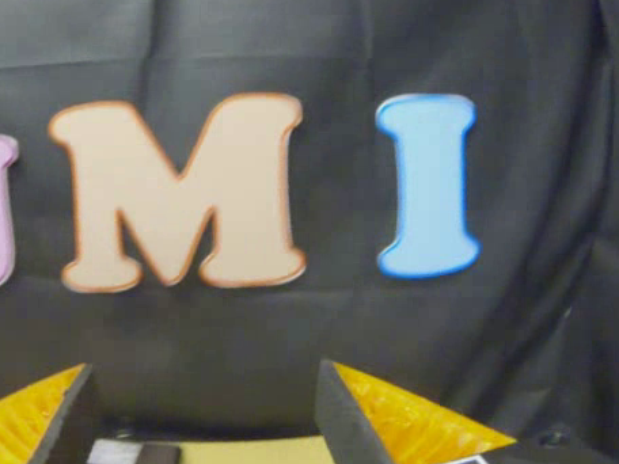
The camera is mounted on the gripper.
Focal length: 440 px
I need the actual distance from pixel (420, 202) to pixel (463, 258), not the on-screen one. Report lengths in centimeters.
13.8cm
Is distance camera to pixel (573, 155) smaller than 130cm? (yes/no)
Yes
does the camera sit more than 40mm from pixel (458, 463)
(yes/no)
Yes
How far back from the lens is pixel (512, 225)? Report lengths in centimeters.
73.7cm
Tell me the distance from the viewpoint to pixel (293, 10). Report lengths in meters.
0.632m
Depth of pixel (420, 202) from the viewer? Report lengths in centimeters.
70.4cm
